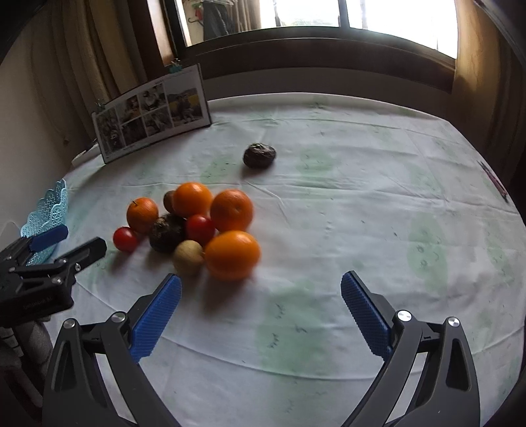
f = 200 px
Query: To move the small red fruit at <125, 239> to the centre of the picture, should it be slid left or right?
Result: right
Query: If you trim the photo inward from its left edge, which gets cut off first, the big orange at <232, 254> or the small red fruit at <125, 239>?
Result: the small red fruit
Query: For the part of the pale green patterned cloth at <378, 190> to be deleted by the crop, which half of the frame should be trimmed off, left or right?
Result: right
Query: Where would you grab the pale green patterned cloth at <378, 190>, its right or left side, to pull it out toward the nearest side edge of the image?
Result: right
